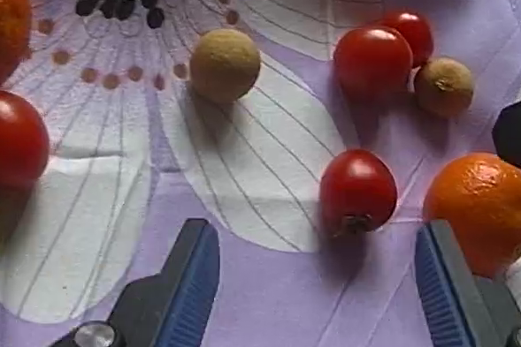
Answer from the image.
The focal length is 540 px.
Query: Point to a small orange, then give the depth in cm.
Result: x=481, y=208, 18.2 centimetres
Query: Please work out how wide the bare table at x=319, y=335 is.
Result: No bare table in view, so I can't say.
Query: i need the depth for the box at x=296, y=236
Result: This photo doesn't show any box.
Query: Where in the image do you see a red tomato, and how far from the camera (in cm)?
Result: x=358, y=190, 17.8 centimetres
